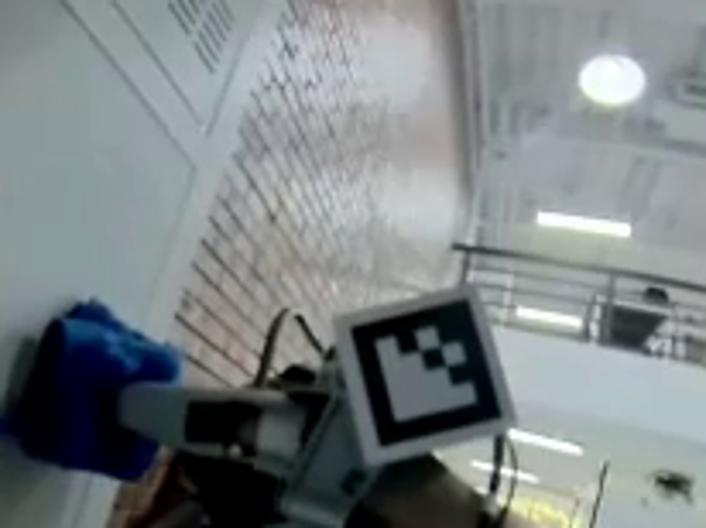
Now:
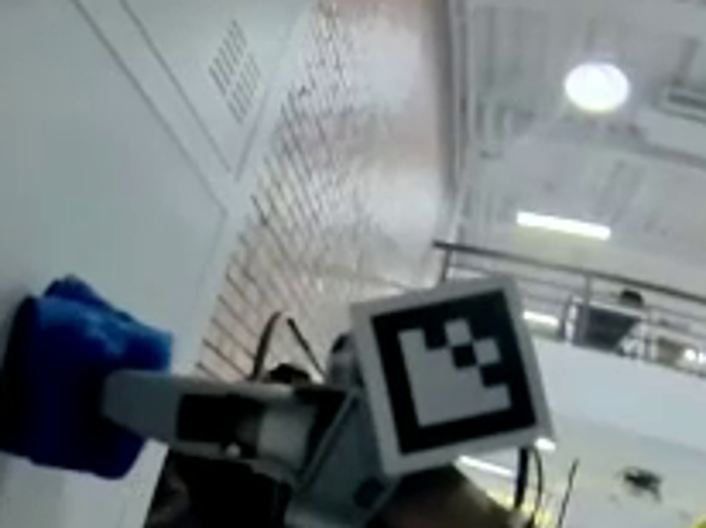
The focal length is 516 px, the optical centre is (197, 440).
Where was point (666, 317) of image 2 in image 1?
[692, 313]
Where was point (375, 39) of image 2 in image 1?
[382, 35]
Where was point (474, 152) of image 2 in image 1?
[490, 152]
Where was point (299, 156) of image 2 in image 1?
[307, 151]
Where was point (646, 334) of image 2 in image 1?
[672, 332]
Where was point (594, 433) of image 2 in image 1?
[621, 434]
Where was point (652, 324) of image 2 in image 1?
[678, 321]
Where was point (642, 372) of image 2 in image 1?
[669, 370]
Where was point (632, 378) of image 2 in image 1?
[659, 377]
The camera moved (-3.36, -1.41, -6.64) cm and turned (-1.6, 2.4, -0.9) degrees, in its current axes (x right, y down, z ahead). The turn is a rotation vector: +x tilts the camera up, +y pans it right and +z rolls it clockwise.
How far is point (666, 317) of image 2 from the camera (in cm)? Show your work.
Match in image 1: (692, 313)
Lens distortion: too large to triangulate
Depth by eye ≈ 321.0 cm
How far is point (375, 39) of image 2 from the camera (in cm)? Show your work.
Match in image 1: (382, 35)
Lens distortion: too large to triangulate
Depth by eye ≈ 172.8 cm
